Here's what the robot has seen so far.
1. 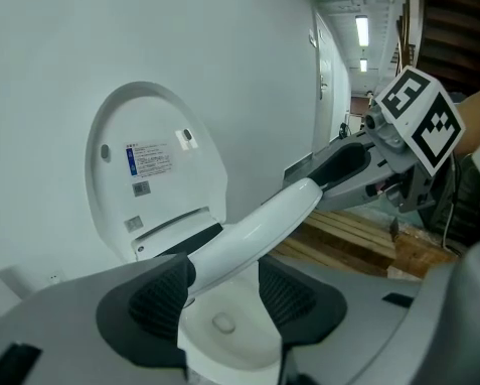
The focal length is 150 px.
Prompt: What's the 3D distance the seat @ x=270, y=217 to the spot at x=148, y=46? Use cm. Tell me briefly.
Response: Straight-line distance, the seat @ x=270, y=217 to the spot at x=148, y=46: 63.2 centimeters.

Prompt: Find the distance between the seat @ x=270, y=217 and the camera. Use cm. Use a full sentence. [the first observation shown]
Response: The seat @ x=270, y=217 is at a depth of 10.8 centimeters.

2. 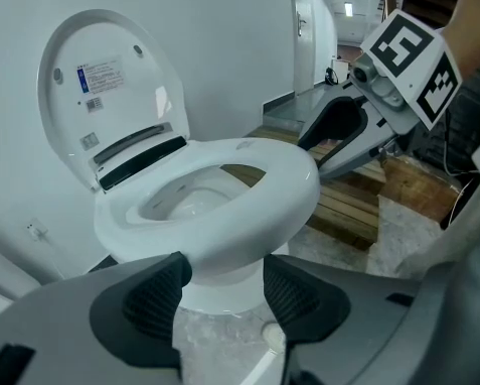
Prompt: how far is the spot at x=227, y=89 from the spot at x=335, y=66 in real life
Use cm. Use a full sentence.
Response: As the crow flies, the spot at x=335, y=66 to the spot at x=227, y=89 is 490.5 centimeters.

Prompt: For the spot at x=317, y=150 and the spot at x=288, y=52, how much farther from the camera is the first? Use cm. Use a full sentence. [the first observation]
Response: Measured from the camera, the spot at x=317, y=150 sits behind the spot at x=288, y=52 by 123.3 centimeters.

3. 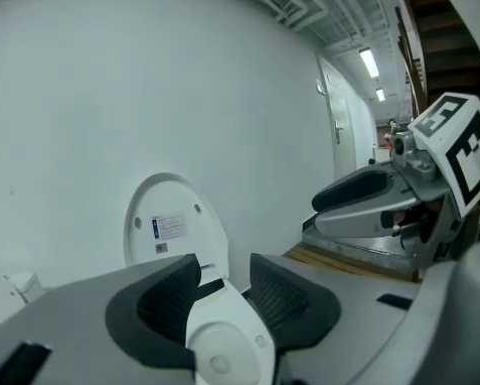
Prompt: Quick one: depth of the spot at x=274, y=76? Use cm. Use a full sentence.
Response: Along the camera's viewing axis, the spot at x=274, y=76 is 105.2 centimeters out.

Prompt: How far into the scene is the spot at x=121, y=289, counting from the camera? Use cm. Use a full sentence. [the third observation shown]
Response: The spot at x=121, y=289 appears at a camera distance of 5.4 centimeters.

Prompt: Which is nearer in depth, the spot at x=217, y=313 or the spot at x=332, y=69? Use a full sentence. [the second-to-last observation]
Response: Comparing the spot at x=217, y=313 and the spot at x=332, y=69, the smaller distance from the camera belongs to the spot at x=217, y=313.

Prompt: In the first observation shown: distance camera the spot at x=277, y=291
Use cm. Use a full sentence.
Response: The distance between the lens and the spot at x=277, y=291 is 7.9 centimeters.

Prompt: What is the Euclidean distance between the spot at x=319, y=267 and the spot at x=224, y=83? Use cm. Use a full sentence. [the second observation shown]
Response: distance from the spot at x=319, y=267 to the spot at x=224, y=83 is roughly 99.5 centimeters

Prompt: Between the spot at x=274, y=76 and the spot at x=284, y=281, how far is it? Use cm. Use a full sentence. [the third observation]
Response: The vector from the spot at x=284, y=281 to the spot at x=274, y=76 has a length of 141.3 centimeters.

